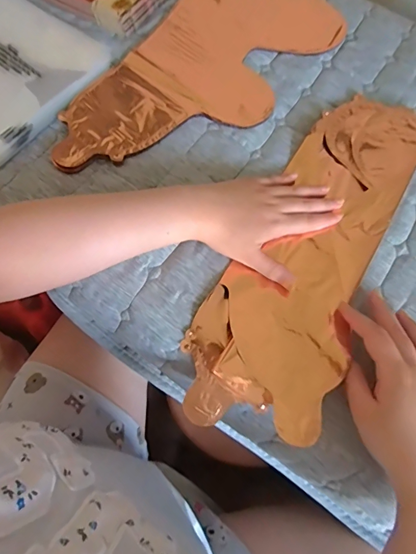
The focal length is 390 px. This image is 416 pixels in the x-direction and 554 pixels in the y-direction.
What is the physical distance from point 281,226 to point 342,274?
84mm

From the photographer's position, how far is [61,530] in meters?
0.262

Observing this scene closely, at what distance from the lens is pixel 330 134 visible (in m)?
0.486

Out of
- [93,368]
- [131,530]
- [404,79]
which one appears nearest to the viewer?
[131,530]

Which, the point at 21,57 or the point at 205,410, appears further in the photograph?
the point at 21,57

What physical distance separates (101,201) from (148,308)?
117mm

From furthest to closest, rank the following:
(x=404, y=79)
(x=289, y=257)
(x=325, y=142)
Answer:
(x=404, y=79) → (x=325, y=142) → (x=289, y=257)

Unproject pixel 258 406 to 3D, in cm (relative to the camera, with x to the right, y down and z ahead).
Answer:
(4.7, 12.1, 39.3)

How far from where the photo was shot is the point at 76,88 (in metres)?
0.455

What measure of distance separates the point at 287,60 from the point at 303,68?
25 millimetres

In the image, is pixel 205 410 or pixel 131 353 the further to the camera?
pixel 131 353

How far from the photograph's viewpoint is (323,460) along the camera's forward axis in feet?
1.307

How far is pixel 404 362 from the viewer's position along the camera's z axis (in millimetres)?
355

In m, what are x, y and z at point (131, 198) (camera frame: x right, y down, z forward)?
(-0.077, -0.080, 0.382)

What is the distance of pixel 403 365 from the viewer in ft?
1.165

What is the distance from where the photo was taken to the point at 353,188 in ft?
1.534

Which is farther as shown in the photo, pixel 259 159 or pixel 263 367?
pixel 259 159

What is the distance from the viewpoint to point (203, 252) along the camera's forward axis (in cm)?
42.7

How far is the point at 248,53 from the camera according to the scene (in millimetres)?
523

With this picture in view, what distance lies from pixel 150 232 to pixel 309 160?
0.228 meters

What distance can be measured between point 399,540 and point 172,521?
7.00 inches

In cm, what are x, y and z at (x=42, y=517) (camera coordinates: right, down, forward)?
(-10.6, 15.1, 26.0)

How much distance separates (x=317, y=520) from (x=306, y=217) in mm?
441
